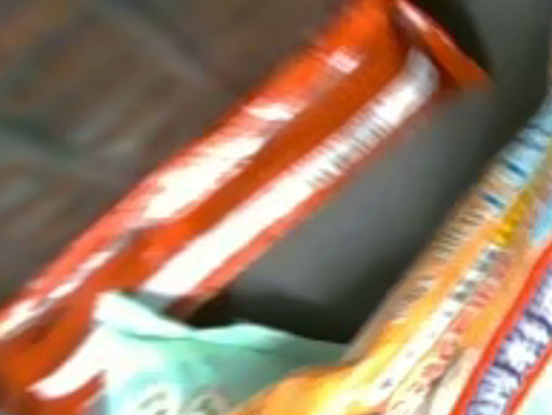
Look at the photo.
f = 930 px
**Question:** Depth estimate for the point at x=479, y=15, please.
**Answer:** 285 mm.

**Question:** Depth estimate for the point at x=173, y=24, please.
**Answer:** 196 mm.

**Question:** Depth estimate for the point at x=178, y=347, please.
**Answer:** 275 mm.

